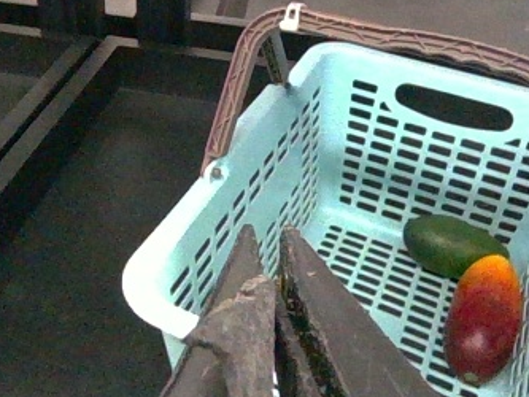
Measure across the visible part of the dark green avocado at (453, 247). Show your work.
Actual size ≈ 5.6 cm
Endpoints: (441, 275), (465, 221)
Size in pixels = √((465 - 441)² + (275 - 221)²) = 59 px
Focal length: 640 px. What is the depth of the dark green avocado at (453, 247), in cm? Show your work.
Depth = focal length × actual size / size in pixels = 640 × 5.6 / 59 = 60.7 cm
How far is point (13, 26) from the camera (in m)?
0.917
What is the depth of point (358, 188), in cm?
66.7
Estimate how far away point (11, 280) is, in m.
0.602
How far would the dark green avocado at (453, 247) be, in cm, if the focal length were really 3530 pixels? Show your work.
Depth = focal length × actual size / size in pixels = 3530 × 5.6 / 59 = 335.1 cm
